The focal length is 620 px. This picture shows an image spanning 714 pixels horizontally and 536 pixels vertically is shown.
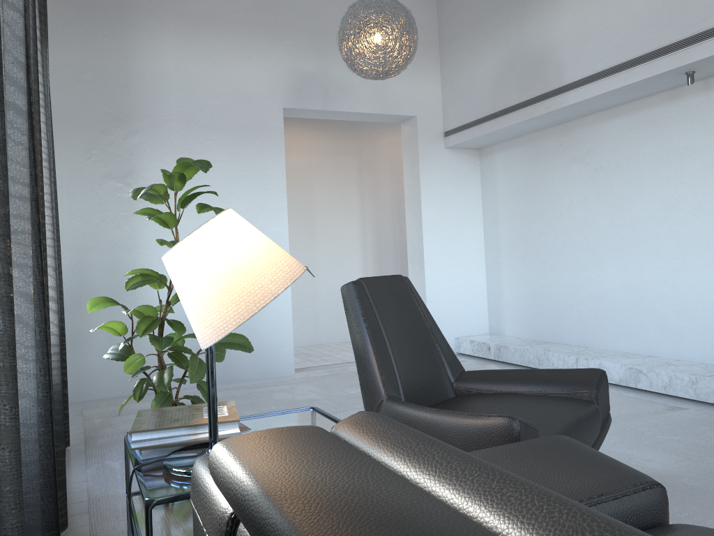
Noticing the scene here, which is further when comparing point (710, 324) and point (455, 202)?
point (455, 202)

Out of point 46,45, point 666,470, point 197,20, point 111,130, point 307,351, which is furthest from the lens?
point 307,351

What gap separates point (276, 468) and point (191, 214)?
4.11m

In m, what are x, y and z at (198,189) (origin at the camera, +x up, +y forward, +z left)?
(0.41, 4.74, 1.22)

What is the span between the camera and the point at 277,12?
508cm

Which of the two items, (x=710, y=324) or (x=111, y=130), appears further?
(x=111, y=130)

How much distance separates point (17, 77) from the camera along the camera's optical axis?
1.01 metres

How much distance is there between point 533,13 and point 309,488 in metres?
4.52

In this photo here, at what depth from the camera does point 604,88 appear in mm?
3974

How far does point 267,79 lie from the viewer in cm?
502

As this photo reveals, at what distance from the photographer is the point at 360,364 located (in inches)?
84.6

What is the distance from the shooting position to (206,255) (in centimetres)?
140

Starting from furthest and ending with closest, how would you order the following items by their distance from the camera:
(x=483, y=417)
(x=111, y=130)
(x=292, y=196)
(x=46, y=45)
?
(x=292, y=196) > (x=111, y=130) > (x=46, y=45) > (x=483, y=417)

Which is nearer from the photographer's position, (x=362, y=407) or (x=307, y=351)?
(x=362, y=407)

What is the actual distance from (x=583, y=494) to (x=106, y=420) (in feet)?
10.5

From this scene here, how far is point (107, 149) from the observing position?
449cm

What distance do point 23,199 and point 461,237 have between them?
4.96 m

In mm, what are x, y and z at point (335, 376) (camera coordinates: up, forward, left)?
(-1031, 4782, 170)

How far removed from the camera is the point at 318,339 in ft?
22.3

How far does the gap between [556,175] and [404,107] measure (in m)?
1.48

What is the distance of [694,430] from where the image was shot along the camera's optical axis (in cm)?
294

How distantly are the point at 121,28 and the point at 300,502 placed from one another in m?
4.62

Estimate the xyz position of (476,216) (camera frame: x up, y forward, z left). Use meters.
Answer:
(0.25, 5.81, -1.12)
